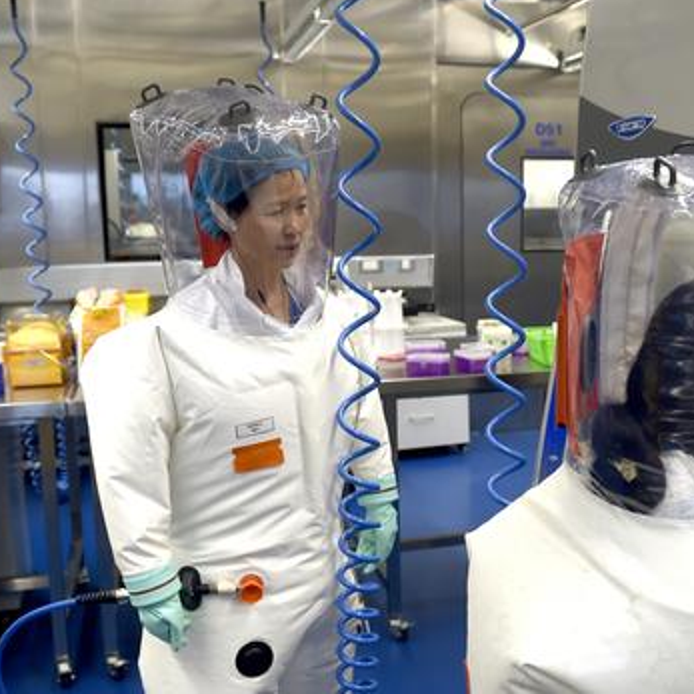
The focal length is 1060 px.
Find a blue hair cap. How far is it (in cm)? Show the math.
Pixel: (239, 177)
Edges: (195, 205), (291, 147)
Size in pixels = sqrt((291 - 195)^2 + (205 - 147)^2) = 112 px
Physical size ≈ 20.1 cm
Distance from the camera = focal length * physical size / size in pixels = 1060 * 20.1 / 112 = 190.2 cm
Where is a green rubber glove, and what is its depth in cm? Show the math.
Pixel: (383, 523)
Edges: (369, 573), (387, 475)
Size in pixels = sqrt((387 - 369)^2 + (573 - 475)^2) = 100 px
Physical size ≈ 20.7 cm
Distance from the camera = focal length * physical size / size in pixels = 1060 * 20.7 / 100 = 219.4 cm
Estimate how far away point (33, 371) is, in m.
2.871
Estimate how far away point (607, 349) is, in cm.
124.6
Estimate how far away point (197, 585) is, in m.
1.880
